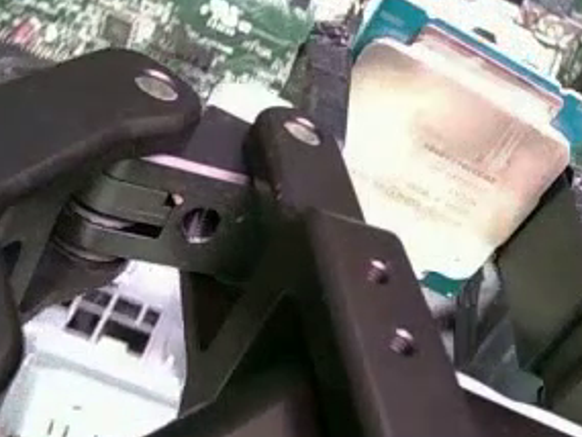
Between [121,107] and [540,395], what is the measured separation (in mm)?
77

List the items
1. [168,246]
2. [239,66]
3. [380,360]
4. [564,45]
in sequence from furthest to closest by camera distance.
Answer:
[239,66] → [564,45] → [168,246] → [380,360]

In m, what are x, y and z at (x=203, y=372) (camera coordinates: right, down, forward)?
(-0.010, 0.019, 0.100)

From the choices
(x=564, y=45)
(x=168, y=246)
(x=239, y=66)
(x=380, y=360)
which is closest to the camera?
(x=380, y=360)

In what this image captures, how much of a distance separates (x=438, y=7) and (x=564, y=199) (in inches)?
6.85

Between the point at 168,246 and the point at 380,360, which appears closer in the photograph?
the point at 380,360

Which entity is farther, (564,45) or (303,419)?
(564,45)

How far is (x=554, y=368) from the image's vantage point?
126mm

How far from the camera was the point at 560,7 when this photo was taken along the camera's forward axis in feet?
0.961

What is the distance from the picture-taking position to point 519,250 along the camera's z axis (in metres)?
0.148

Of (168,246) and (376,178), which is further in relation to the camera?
(376,178)

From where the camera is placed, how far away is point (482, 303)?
0.402m

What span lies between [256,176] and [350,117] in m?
0.041

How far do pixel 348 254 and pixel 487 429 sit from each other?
0.077 ft

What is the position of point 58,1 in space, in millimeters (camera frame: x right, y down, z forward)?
(-92, -87, 332)

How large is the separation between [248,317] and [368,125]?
5.7cm

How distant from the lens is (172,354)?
34.1 centimetres

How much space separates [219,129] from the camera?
113mm

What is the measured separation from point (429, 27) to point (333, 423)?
3.19 inches

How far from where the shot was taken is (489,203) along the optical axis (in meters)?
0.148

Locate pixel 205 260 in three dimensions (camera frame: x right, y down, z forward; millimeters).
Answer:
(-11, 5, 108)

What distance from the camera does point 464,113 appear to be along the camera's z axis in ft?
0.449

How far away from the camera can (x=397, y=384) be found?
0.235ft
